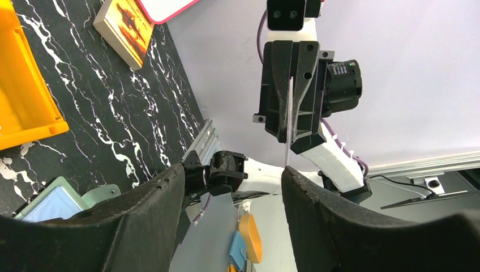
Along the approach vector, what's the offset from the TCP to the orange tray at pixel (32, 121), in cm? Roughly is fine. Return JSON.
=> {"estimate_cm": 10}
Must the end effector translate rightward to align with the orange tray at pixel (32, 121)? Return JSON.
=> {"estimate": false}
